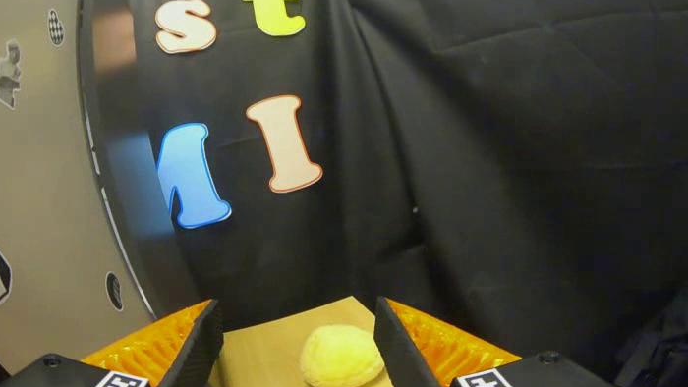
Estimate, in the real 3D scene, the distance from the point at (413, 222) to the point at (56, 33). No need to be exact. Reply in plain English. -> The actual distance between the point at (413, 222) and the point at (56, 33) is close to 98 cm.
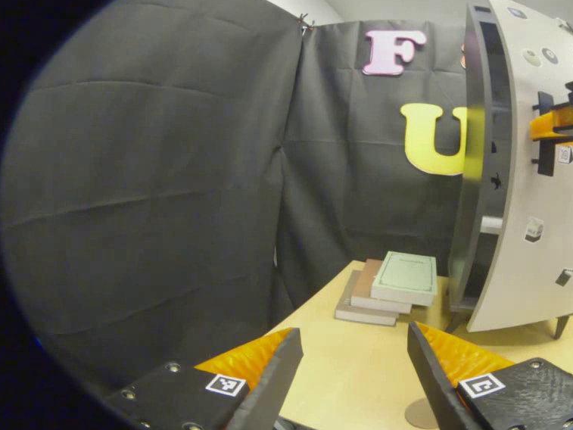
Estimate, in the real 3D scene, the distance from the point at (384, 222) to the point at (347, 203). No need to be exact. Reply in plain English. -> The actual distance between the point at (384, 222) and the point at (347, 203) is close to 18 cm.
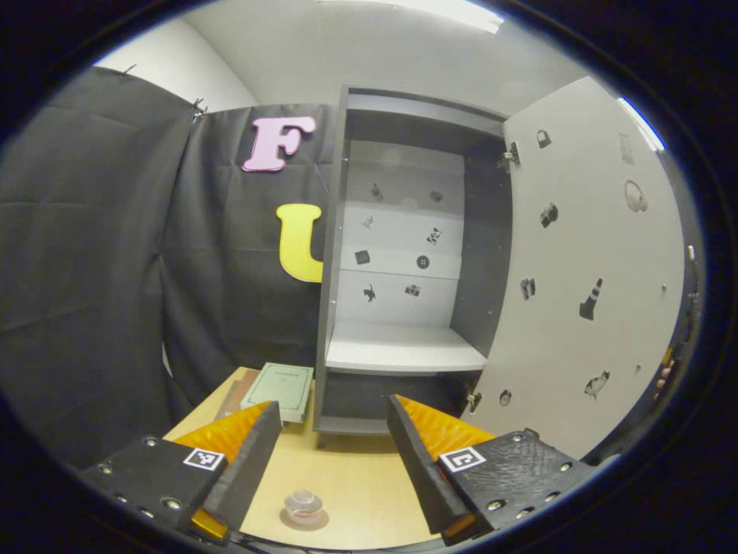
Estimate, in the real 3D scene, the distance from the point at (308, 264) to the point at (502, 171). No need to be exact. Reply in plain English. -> The actual distance between the point at (308, 264) and the point at (502, 171) is close to 70 cm.
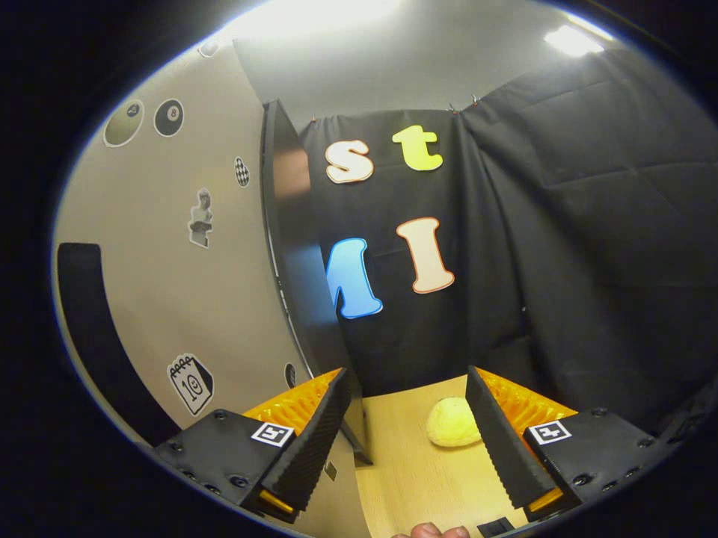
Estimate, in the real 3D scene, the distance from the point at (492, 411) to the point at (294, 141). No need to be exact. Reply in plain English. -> The actual distance between the point at (492, 411) and the point at (294, 141) is close to 62 cm.
